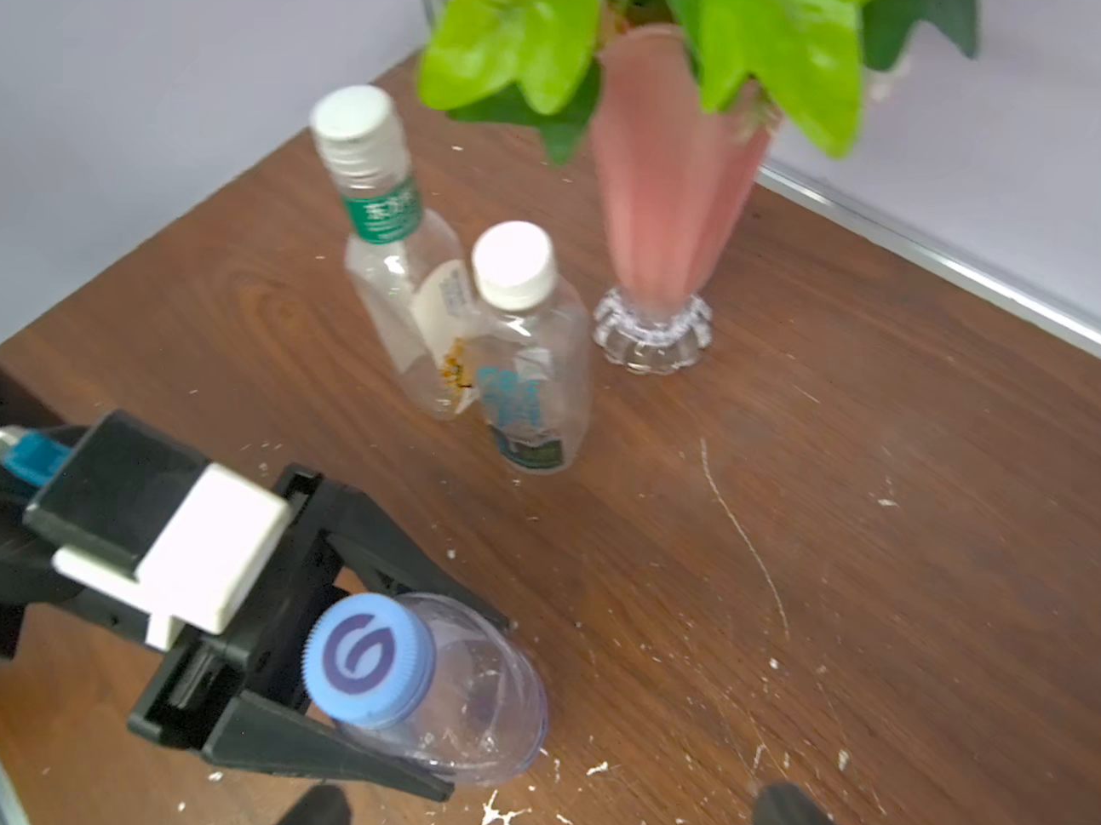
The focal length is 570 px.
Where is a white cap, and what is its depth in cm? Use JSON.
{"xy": [513, 256], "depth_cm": 29.3}
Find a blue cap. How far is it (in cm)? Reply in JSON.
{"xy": [371, 650], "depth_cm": 16.0}
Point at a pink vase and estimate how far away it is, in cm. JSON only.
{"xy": [678, 157], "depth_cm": 27.8}
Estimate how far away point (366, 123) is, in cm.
27.4
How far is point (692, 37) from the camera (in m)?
0.16
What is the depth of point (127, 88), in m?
0.52
